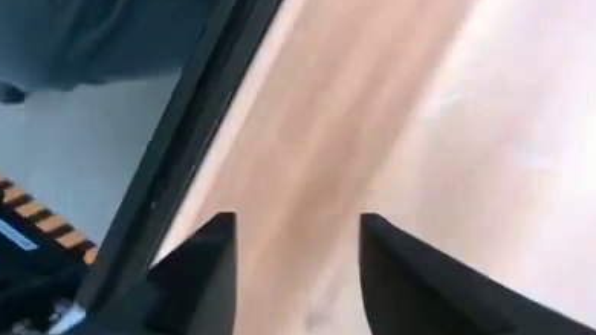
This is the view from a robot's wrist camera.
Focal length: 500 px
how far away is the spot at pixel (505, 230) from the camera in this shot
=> 14.8 centimeters
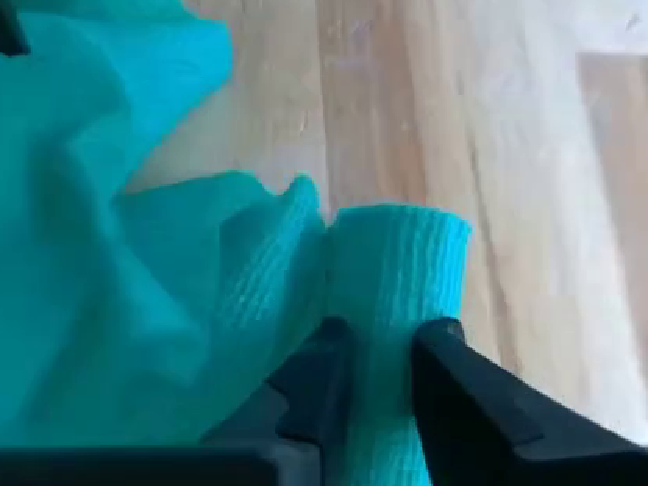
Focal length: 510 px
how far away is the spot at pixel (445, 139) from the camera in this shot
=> 15.2 centimeters
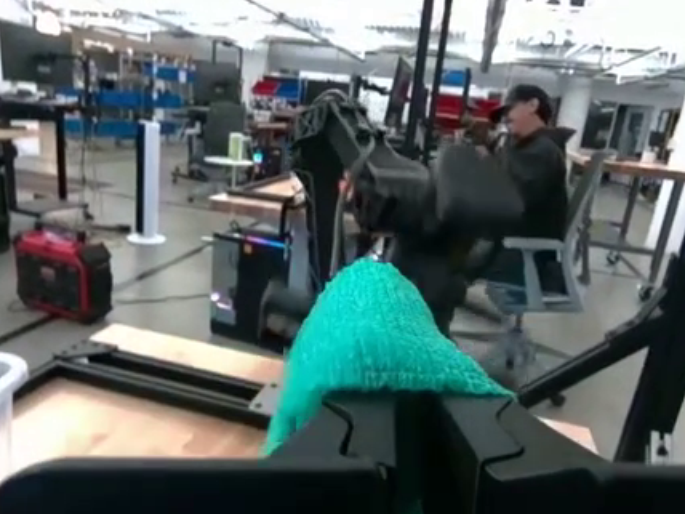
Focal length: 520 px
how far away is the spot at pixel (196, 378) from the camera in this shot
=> 70.7 centimeters
